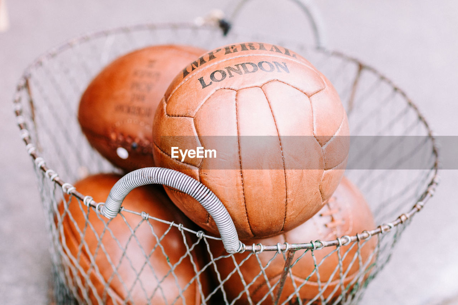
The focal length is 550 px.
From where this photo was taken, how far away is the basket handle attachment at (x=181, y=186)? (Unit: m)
Maybe 0.542 m.

